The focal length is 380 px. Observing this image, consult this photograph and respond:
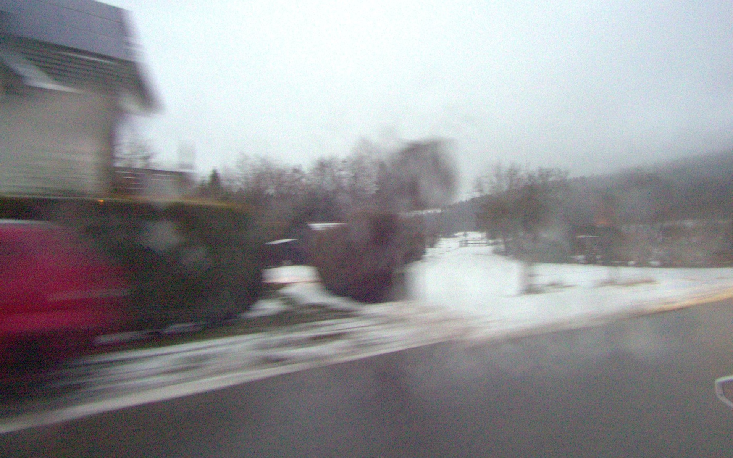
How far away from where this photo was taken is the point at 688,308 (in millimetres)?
7778

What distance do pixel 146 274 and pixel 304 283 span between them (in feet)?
31.5

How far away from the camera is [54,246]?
3.40 metres

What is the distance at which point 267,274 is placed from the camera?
911 cm

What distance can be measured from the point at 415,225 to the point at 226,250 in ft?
11.4

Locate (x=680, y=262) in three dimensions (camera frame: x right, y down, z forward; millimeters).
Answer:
(24285, 2305, 29381)

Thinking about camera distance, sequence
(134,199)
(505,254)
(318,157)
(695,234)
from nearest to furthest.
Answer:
1. (134,199)
2. (695,234)
3. (505,254)
4. (318,157)

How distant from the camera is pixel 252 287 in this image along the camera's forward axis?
7.45 meters

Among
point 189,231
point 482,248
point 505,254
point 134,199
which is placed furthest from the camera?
point 482,248

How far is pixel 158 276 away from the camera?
5345 mm

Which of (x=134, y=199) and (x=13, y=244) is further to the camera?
(x=134, y=199)

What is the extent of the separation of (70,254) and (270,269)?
6002mm

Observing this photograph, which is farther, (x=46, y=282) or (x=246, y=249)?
(x=246, y=249)

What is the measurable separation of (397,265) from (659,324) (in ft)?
15.2

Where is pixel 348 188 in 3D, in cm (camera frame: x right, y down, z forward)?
(-186, -381, 3433)

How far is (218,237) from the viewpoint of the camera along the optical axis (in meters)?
6.16

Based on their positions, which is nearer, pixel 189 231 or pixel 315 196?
pixel 189 231

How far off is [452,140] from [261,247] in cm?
463

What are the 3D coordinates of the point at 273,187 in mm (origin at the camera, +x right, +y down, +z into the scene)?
(-7860, -3449, 30879)

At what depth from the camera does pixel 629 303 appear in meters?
7.65

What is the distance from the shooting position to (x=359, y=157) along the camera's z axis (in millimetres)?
39254

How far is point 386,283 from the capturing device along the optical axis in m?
8.01

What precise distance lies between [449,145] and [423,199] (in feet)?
3.64
